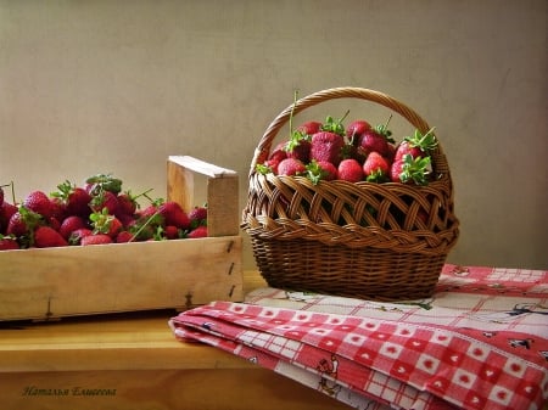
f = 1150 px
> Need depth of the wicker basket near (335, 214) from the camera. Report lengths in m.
1.27
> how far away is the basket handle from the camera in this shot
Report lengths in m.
1.34
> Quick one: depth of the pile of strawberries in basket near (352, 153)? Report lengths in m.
1.32
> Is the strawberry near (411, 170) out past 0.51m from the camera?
Yes.
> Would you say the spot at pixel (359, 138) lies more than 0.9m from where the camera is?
Yes.
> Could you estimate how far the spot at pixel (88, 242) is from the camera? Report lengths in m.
1.22
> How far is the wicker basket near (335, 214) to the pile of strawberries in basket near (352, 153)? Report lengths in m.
0.09
